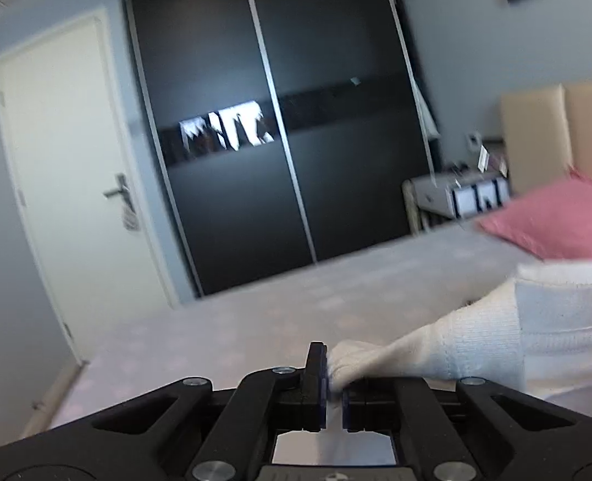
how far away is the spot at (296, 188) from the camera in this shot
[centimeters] 265.6 centimeters.
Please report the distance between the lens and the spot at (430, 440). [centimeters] 6.5 centimeters.
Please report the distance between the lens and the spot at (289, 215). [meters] 2.681 meters.
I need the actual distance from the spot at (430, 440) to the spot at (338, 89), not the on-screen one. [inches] 107.0 inches.
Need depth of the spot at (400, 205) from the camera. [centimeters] 277.3 centimeters.
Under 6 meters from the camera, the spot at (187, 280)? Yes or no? Yes.
